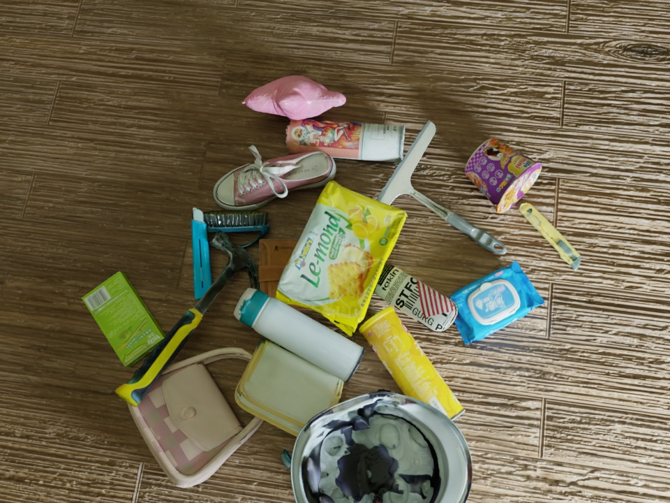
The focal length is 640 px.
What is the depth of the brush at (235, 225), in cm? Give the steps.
Edge pixels: (205, 228), (268, 229)
Physical size parallel to the image plane ≈ 11.5 cm
Apparent size = √((268 - 205)² + (229 - 228)²) = 63 px
Depth = focal length × physical size / apparent size = 640 × 11.5 / 63 = 116.8 cm
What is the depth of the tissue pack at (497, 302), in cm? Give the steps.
Edge pixels: (455, 323), (531, 282)
Physical size parallel to the image plane ≈ 14.9 cm
Apparent size = √((531 - 455)² + (323 - 282)²) = 86 px
Depth = focal length × physical size / apparent size = 640 × 14.9 / 86 = 110.9 cm
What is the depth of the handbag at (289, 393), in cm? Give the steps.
Edge pixels: (252, 356), (338, 402)
Physical size parallel to the image plane ≈ 16.6 cm
Apparent size = √((338 - 252)² + (402 - 356)²) = 98 px
Depth = focal length × physical size / apparent size = 640 × 16.6 / 98 = 108.4 cm
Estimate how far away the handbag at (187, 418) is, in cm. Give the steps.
Edge pixels: (149, 448), (249, 353)
Physical size parallel to the image plane ≈ 23.6 cm
Apparent size = √((249 - 149)² + (448 - 353)²) = 138 px
Depth = focal length × physical size / apparent size = 640 × 23.6 / 138 = 109.4 cm
